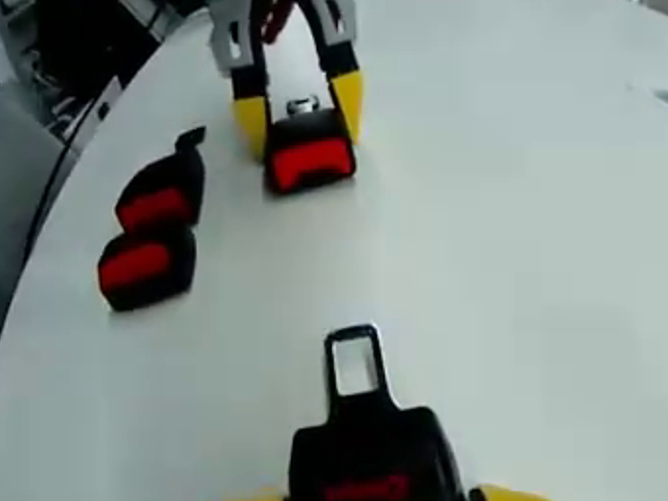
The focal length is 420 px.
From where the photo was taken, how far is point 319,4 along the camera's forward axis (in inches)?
9.27

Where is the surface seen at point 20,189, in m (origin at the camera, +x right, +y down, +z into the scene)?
(-0.319, -0.075, 0.332)

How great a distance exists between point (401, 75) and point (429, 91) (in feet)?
0.161

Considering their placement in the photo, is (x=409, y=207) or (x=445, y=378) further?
(x=409, y=207)

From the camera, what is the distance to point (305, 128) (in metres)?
0.242

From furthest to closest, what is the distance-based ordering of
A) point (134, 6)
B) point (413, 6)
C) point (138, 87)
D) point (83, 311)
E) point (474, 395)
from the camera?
1. point (134, 6)
2. point (413, 6)
3. point (138, 87)
4. point (83, 311)
5. point (474, 395)

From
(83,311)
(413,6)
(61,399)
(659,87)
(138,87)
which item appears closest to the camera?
(61,399)

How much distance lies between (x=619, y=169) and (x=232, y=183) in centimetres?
25.5

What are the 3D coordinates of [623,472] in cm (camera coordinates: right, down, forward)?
(9.9, 7.3, 10.1)

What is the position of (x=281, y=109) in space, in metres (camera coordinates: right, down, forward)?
(-0.047, -0.126, 0.351)

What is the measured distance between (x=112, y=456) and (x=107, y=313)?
89 mm

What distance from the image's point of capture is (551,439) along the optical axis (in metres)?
0.118

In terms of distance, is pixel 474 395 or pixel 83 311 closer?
pixel 474 395

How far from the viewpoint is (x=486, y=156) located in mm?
244

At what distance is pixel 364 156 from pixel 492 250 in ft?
0.372

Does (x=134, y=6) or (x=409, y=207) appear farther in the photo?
(x=134, y=6)

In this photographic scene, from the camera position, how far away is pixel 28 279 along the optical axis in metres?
0.260

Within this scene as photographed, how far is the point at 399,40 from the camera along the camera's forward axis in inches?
18.22

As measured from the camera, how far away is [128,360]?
181 mm

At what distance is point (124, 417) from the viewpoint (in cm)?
15.8

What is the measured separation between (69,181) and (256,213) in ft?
0.889

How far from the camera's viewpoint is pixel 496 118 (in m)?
0.280

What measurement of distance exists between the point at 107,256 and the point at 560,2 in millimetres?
872
